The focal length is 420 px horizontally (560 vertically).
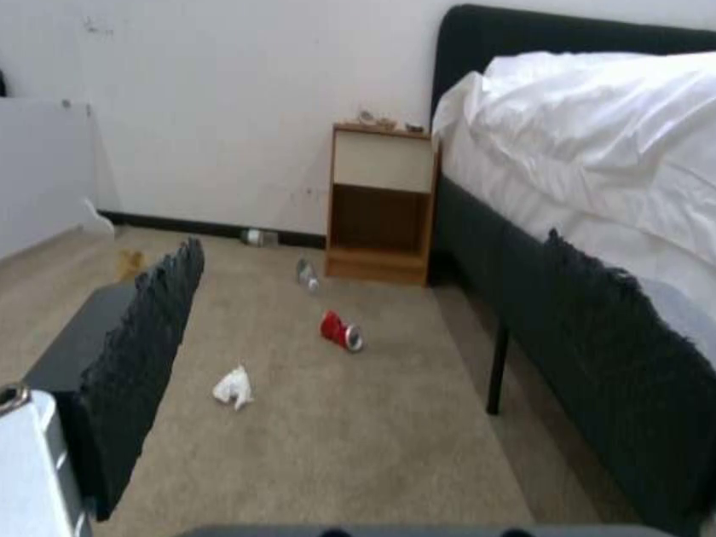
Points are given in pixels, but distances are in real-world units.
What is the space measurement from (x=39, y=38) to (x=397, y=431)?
196.8 cm

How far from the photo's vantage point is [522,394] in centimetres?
103.8

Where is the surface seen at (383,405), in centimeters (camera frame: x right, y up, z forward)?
(5.5, -23.1, 94.0)

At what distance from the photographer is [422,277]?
5.289ft

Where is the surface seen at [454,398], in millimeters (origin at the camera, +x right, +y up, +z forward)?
(227, -230, 993)

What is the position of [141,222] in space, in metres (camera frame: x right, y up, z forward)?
(-0.999, 0.158, 1.843)

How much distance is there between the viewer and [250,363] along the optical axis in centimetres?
101.4

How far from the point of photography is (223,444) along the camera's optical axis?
770 mm

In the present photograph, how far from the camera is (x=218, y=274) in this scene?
148.2cm

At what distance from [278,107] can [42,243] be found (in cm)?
100.6

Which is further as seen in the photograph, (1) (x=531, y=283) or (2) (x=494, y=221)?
(2) (x=494, y=221)

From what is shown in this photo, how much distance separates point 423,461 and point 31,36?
81.35 inches

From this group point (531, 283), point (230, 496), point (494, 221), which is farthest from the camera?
point (494, 221)

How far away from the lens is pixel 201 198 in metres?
1.84

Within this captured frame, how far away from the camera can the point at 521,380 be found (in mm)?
1090

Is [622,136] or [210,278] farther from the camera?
[210,278]

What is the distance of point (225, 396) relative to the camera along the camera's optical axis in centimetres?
86.6

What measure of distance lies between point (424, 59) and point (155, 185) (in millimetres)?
1264

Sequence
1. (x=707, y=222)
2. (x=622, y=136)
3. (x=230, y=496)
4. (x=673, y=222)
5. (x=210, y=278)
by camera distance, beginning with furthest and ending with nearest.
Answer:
(x=210, y=278) > (x=230, y=496) > (x=622, y=136) > (x=673, y=222) > (x=707, y=222)

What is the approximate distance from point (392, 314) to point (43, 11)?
1.78 metres

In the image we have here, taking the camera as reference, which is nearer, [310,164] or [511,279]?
[511,279]

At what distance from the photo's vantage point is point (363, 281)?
61.73 inches

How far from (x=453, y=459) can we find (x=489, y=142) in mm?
560
